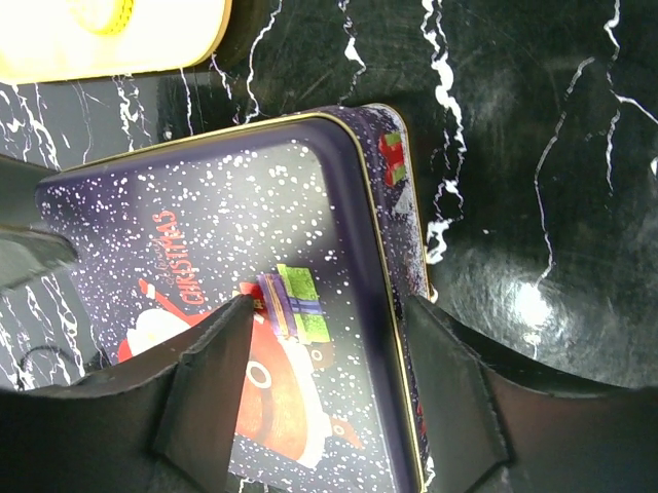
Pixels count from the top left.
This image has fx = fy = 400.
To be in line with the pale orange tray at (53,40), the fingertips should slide 7 inches to the left.
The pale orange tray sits 10 inches from the camera.
